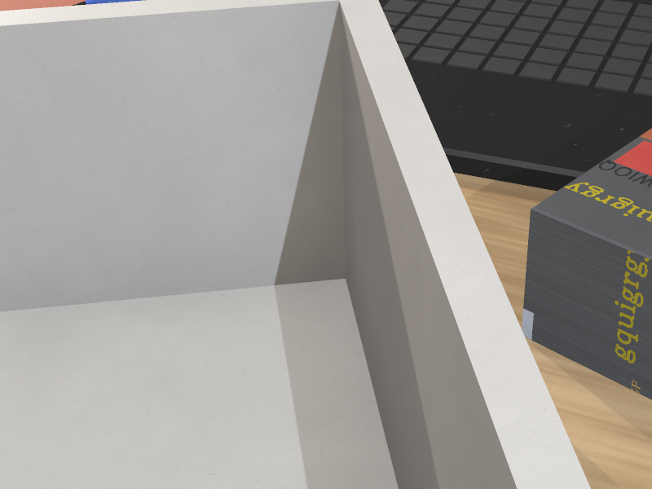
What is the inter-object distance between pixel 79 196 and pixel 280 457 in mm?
126

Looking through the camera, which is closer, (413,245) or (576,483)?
(576,483)

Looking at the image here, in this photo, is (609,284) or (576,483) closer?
(576,483)

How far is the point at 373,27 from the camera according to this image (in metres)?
0.407

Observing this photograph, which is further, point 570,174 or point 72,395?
point 570,174

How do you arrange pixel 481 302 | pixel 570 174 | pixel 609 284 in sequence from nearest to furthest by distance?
pixel 481 302 → pixel 609 284 → pixel 570 174

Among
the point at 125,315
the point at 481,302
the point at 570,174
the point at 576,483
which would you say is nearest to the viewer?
the point at 576,483

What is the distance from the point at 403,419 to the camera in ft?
1.200

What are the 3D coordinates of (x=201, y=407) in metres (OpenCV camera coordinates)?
(-0.043, 0.057, 0.428)

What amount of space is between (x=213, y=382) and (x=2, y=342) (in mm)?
85

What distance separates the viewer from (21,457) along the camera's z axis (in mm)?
409

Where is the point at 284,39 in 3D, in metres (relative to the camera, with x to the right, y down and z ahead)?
(-0.015, -0.072, 0.432)

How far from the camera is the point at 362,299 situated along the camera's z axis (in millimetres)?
442

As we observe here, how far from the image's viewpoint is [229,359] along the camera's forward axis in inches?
17.71

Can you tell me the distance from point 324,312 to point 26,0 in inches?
8.08

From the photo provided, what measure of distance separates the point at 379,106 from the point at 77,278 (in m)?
0.169

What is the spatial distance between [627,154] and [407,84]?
0.413ft

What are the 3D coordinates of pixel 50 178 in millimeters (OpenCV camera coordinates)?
(-100, -24, 450)

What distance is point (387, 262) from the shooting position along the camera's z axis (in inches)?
14.53

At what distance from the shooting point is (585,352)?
0.441m

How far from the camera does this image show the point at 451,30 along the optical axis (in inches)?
26.26

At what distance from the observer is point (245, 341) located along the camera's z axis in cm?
45.9
